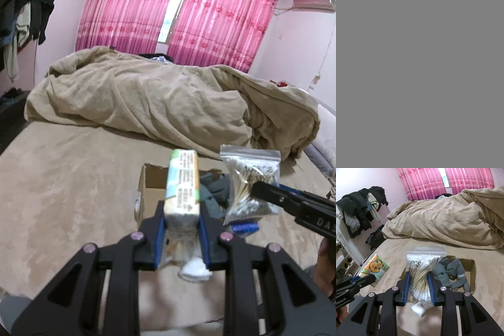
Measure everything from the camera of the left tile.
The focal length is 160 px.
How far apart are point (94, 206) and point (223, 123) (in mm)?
410

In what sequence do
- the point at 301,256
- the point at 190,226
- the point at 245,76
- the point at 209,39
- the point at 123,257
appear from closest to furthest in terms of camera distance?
1. the point at 123,257
2. the point at 190,226
3. the point at 301,256
4. the point at 245,76
5. the point at 209,39

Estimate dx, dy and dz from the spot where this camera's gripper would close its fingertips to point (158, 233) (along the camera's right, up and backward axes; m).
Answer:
(-0.016, -0.002, 0.046)

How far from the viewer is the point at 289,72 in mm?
1521

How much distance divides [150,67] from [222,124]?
40.7 cm

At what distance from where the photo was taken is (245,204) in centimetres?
15.8

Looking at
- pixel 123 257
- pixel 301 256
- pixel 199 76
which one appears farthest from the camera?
pixel 199 76

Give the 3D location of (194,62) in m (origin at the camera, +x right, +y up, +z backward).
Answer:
(0.419, 1.778, -2.210)

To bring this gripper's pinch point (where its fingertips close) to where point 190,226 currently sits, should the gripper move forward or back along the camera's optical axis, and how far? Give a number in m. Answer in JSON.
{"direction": "back", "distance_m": 0.029}

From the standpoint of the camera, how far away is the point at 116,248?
6.9cm

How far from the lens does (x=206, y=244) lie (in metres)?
0.074

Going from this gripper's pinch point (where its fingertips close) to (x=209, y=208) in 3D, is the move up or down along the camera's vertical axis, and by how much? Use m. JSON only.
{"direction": "down", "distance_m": 0.045}

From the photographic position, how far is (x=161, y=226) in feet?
0.305

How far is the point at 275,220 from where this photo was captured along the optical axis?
36.7 centimetres

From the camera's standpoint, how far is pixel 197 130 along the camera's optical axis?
1.522 ft

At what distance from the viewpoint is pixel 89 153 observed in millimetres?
387

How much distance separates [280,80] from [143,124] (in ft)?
8.281

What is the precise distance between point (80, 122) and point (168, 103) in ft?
0.986

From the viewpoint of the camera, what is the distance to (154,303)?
187 mm

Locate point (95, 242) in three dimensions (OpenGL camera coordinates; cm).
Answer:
(-12.7, -12.8, -23.4)

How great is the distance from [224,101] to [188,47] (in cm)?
234.3

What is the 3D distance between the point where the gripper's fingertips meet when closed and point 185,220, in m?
0.032

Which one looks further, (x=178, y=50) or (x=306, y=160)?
(x=178, y=50)

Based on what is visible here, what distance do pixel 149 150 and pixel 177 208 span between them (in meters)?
0.374

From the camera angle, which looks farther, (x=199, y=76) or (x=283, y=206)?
(x=199, y=76)

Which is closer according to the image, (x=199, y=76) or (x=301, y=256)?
(x=301, y=256)

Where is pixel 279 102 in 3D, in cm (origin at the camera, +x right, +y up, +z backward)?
(36.0, 21.6, -39.1)
